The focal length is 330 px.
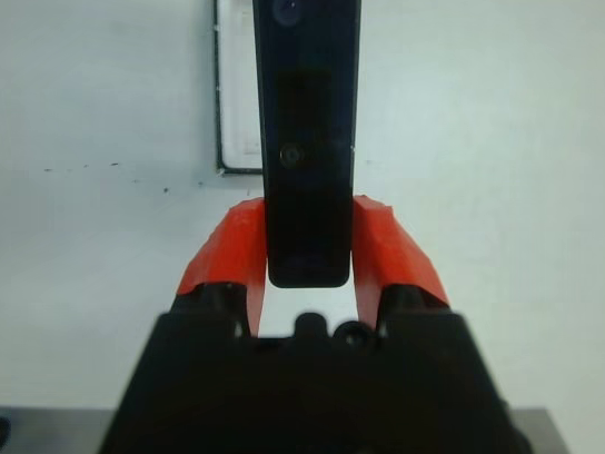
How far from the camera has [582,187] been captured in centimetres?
22.5

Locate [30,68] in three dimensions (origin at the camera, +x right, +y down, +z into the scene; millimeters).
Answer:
(-149, -87, 183)

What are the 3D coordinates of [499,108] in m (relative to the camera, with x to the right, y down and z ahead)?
(0.128, -0.077, 0.215)

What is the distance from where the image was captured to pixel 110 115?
19.0cm

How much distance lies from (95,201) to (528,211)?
273 millimetres

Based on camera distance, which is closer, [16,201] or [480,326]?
[16,201]

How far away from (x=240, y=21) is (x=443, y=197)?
0.158 m

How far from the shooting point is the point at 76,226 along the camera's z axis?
19.1cm

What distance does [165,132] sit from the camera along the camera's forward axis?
19.4 cm

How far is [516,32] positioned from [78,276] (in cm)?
30.9

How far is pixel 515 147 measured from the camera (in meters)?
0.218

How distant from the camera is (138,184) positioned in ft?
0.635

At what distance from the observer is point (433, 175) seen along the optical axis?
8.39 inches

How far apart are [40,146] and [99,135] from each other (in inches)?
1.27

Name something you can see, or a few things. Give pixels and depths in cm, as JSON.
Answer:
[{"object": "white-floored box", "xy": [234, 79], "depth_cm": 18.3}]

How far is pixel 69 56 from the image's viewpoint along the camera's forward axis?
7.28 inches
